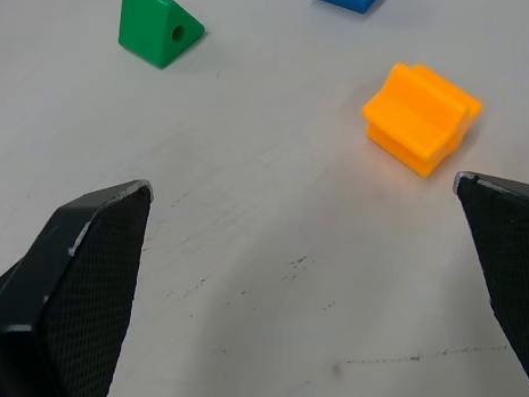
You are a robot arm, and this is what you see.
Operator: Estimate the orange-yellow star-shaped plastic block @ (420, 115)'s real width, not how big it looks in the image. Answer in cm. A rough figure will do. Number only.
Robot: 3
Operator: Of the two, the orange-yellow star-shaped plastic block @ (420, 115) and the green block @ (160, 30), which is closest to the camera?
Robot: orange-yellow star-shaped plastic block
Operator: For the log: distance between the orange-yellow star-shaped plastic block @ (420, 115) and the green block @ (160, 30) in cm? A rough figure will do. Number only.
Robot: 11
